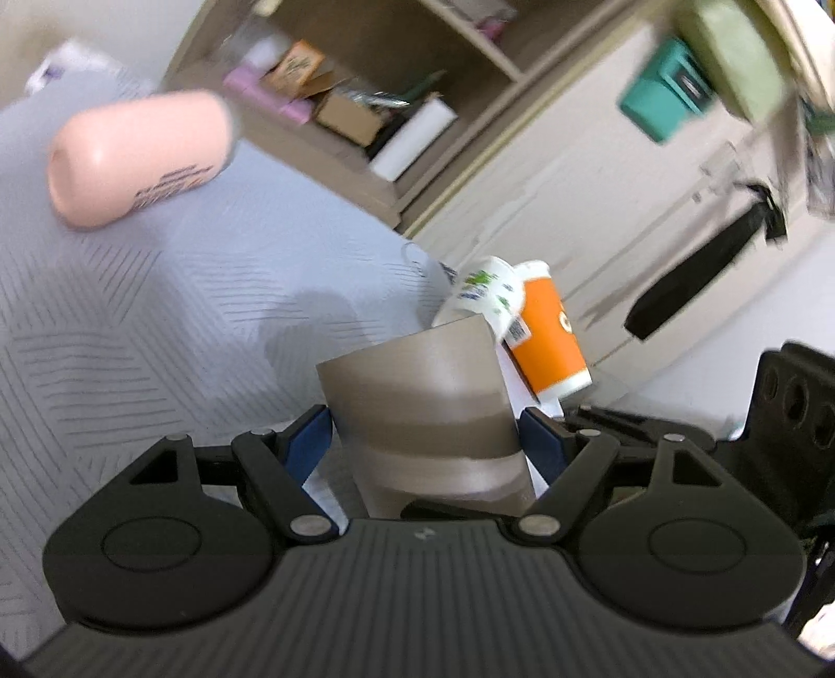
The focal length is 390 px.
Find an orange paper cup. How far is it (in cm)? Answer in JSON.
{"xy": [543, 344], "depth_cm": 37.1}
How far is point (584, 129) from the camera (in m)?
0.540
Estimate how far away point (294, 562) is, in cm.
4.9
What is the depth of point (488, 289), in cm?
30.6
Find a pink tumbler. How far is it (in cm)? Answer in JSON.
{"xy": [117, 158], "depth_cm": 12.2}
